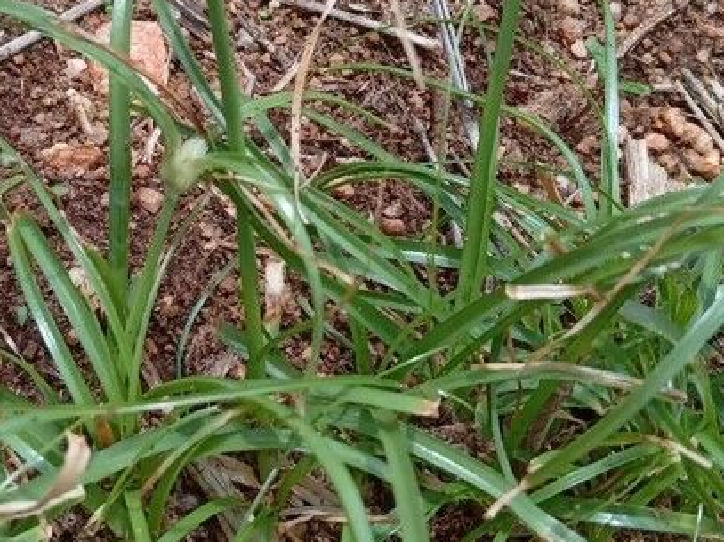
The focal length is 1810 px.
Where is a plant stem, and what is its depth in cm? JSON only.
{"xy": [230, 114], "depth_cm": 25.2}
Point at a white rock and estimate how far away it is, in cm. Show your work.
Position in the image: (141, 54)
Endpoints: (89, 64), (168, 48)
Size in pixels = √((168 - 89)² + (64 - 48)²) = 81 px
Real size ≈ 1.5 cm
Depth = focal length · real size / size in pixels = 1810 · 1.5 / 81 = 33.5 cm
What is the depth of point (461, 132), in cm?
33.7
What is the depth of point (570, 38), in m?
0.358
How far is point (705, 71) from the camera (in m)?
0.360
